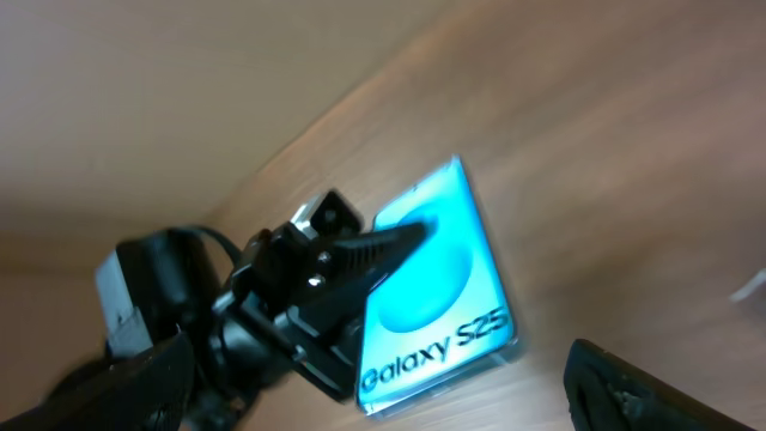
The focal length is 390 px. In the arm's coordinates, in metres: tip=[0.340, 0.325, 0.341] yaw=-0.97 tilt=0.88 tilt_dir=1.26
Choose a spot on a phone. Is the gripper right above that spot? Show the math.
Phone: pixel (439, 331)
Where the gripper would land: (465, 342)
Error right in the picture ≈ -0.014 m
Error up in the picture ≈ 0.003 m
Picture right, in the arm's axes = (cos(yaw), sin(yaw)) = (cos(-0.97), sin(-0.97)) = (0.565, -0.825)
Picture up, in the arm's axes = (-sin(yaw), cos(yaw)) = (0.825, 0.565)
Move = error right * picture right + error up * picture up = -0.014 * (0.565, -0.825) + 0.003 * (0.825, 0.565) = (-0.005, 0.013) m
Goal = tip + move = (0.340, 0.325) + (-0.005, 0.013) = (0.335, 0.338) m
Length of the move = sqrt((-0.005)^2 + 0.013^2) = 0.014 m
Lined up (within 0.02 m)? 0.014 < 0.02, so yes
